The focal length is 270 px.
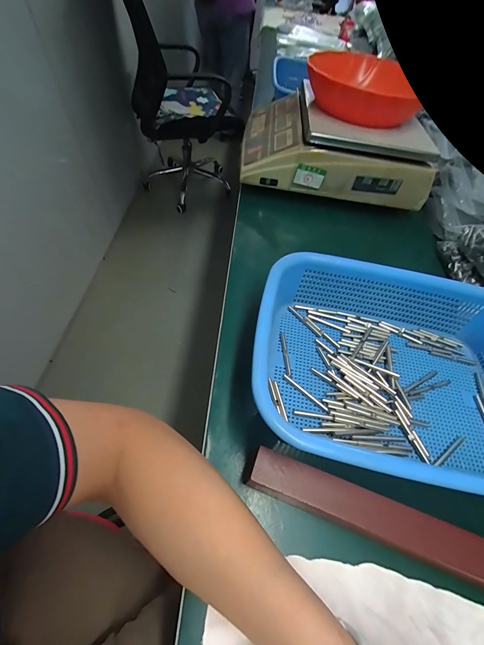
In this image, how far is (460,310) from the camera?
31.2 cm

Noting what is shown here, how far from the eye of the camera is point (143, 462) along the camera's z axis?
188 mm

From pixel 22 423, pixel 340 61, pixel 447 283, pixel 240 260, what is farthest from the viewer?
pixel 340 61

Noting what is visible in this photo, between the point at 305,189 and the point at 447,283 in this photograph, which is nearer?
the point at 447,283

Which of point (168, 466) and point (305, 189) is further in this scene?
point (305, 189)

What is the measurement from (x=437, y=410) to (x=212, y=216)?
161.5cm

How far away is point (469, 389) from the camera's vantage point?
299mm

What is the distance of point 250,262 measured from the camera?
39.5cm

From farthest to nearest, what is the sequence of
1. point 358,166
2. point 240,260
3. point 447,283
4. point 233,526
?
point 358,166 → point 240,260 → point 447,283 → point 233,526

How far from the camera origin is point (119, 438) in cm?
18.9

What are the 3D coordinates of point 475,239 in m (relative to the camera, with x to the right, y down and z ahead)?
(0.331, -0.118, 0.382)

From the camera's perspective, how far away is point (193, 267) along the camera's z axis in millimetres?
1647

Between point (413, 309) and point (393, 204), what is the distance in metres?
0.24

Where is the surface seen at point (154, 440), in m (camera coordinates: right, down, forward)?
(-0.064, 0.087, 0.198)

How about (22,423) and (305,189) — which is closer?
(22,423)

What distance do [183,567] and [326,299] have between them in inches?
11.18

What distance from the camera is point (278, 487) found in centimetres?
19.9

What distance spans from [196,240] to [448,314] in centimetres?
149.3

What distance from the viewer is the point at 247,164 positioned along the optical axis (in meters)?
0.45

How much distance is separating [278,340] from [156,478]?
0.604ft

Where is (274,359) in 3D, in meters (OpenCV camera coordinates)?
(0.035, 0.041, 0.296)

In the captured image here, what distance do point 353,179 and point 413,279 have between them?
0.23 m

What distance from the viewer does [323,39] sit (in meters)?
1.10
